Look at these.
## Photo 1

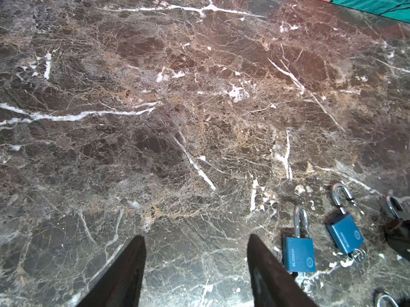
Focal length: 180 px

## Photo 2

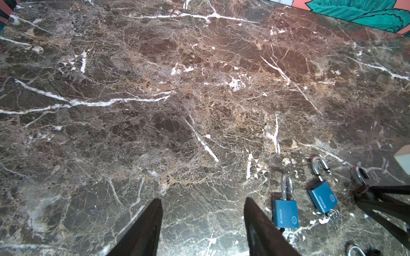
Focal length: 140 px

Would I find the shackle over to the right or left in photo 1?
Right.

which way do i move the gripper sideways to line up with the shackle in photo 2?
Right.

